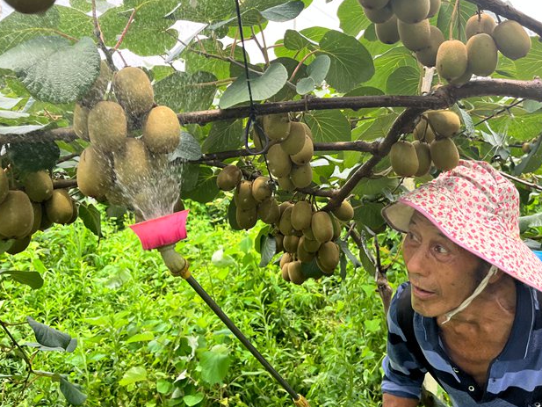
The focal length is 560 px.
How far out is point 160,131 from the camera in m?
0.82

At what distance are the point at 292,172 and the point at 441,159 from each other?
358mm

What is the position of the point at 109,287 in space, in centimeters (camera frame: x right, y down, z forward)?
(-100, 52, 356)

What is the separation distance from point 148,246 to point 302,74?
22.8 inches

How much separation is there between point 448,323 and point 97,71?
92cm

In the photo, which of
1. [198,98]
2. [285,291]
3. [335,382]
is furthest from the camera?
[285,291]

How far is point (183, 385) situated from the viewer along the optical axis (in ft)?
8.69

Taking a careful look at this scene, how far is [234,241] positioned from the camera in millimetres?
4320

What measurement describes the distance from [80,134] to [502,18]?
2.85ft

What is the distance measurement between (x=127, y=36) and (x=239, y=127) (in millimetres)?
444

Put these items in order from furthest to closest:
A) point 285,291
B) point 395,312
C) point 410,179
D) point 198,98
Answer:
point 285,291 → point 410,179 → point 395,312 → point 198,98

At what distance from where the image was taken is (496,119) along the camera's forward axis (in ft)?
5.95

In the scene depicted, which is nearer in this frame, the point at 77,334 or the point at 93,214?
the point at 93,214

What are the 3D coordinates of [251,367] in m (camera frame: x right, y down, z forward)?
(-0.10, 0.83, 2.89)

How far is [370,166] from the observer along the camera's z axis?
1.46 m

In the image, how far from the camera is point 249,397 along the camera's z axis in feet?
9.23

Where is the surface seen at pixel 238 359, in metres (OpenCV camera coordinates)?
(-0.17, 0.81, 2.96)

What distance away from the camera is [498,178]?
127 centimetres

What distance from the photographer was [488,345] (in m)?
1.21

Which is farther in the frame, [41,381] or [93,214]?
[41,381]

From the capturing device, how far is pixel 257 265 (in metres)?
3.70

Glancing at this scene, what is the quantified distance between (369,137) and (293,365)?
1841 millimetres
